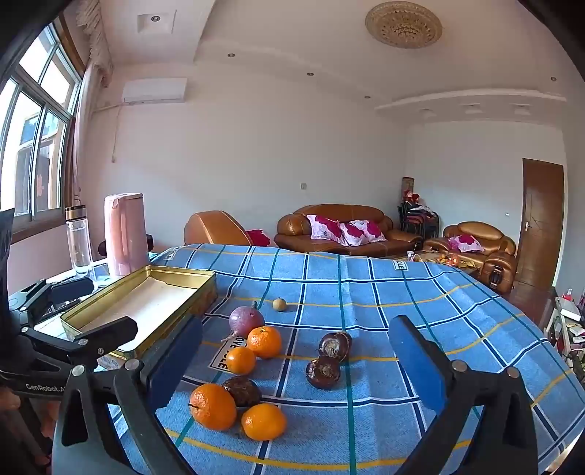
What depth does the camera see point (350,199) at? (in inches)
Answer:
138in
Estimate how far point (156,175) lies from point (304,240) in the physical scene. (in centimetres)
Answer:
188cm
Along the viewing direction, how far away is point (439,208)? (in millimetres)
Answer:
3525mm
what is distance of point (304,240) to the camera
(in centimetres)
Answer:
250cm
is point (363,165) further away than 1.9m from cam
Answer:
yes
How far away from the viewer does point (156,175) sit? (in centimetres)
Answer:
208cm
